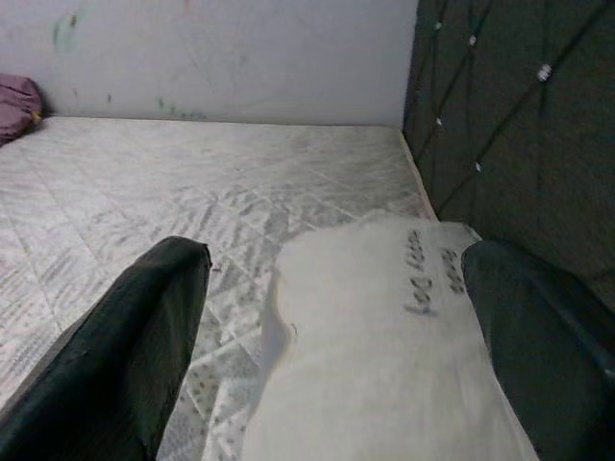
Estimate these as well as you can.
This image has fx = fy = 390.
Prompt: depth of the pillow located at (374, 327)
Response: approx. 36.8 cm

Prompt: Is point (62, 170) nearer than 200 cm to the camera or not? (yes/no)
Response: yes

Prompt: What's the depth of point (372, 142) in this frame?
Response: approx. 115.9 cm

